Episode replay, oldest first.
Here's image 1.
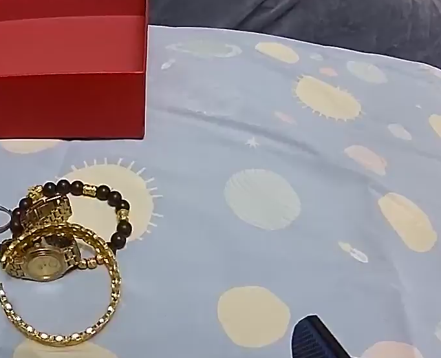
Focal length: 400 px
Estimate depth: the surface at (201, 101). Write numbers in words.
Three hundred three millimetres.
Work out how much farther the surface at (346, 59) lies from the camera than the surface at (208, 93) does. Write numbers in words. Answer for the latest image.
One hundred twenty millimetres.
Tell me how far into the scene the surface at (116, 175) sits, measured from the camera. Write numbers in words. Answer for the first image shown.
Two hundred thirty-three millimetres.
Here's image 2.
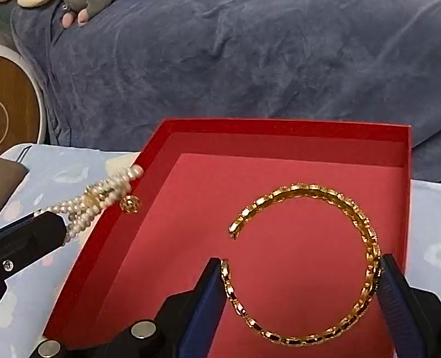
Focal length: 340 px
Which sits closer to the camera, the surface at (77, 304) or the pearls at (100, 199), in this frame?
The pearls at (100, 199).
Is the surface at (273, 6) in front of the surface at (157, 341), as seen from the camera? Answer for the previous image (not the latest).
No.
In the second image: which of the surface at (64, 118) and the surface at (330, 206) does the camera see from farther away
The surface at (64, 118).
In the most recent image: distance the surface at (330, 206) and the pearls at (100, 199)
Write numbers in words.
One hundred eighty-four millimetres.
